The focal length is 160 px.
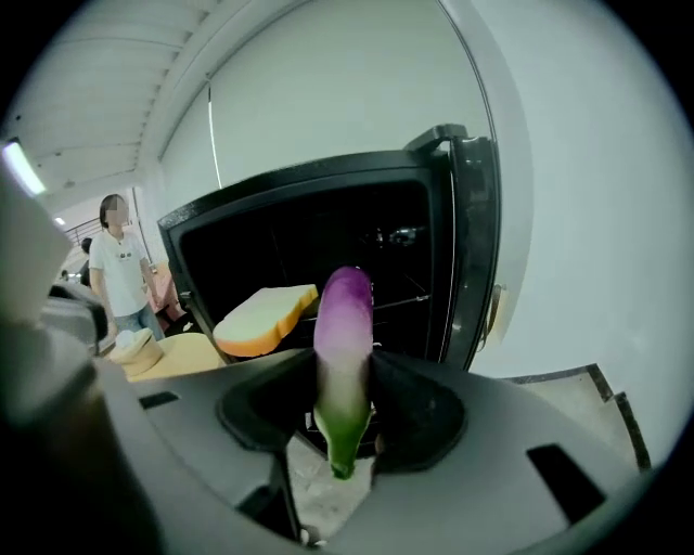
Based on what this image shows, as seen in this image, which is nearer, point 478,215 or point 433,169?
point 478,215

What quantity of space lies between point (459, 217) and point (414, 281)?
12.3cm

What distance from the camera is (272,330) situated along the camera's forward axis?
0.515 ft

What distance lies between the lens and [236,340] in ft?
0.48

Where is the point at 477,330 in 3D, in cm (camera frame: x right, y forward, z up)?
(16.5, 16.4, -7.1)

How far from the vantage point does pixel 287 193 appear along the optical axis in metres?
0.15

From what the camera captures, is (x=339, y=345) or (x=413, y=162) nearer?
(x=339, y=345)

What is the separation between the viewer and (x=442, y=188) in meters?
0.15

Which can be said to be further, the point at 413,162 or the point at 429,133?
the point at 413,162

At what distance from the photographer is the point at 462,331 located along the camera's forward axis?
174 millimetres

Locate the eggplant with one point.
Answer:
[347,315]

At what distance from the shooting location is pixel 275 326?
16.1 centimetres

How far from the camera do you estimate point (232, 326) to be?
0.551 ft

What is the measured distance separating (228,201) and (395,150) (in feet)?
0.60

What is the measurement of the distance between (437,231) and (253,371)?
0.21 metres

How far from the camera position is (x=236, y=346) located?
0.15 meters

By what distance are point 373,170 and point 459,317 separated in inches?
7.57

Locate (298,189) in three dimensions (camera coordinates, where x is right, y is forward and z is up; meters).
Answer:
(-0.045, 0.149, 0.083)
